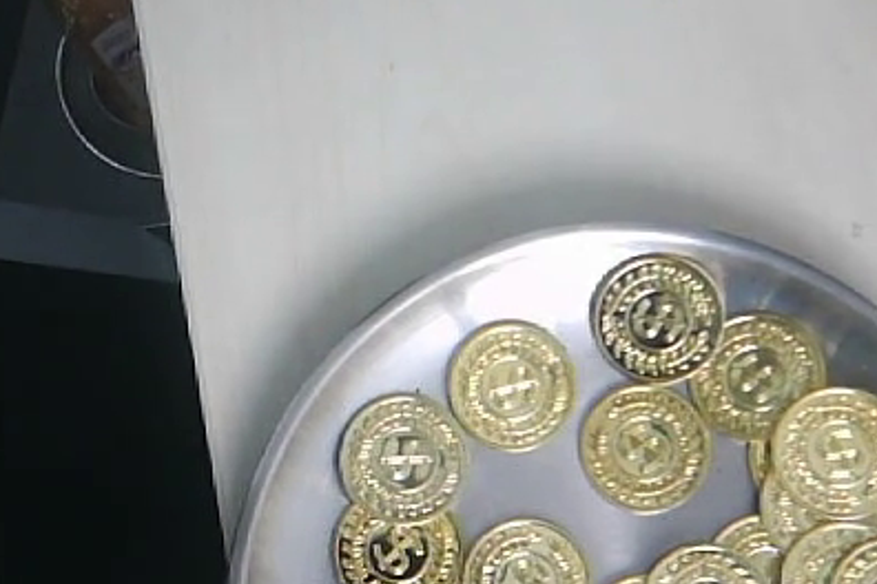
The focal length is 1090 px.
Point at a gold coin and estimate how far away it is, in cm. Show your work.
Pixel: (512, 372)
Endpoints: (511, 321), (511, 450)
Size in pixels = 450 - 321 = 129 px
Real size ~ 3.5 cm
Depth = focal length * real size / size in pixels = 1090 * 3.5 / 129 = 29.6 cm
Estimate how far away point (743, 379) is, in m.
0.29
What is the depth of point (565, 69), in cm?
31.3
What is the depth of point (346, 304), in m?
0.30
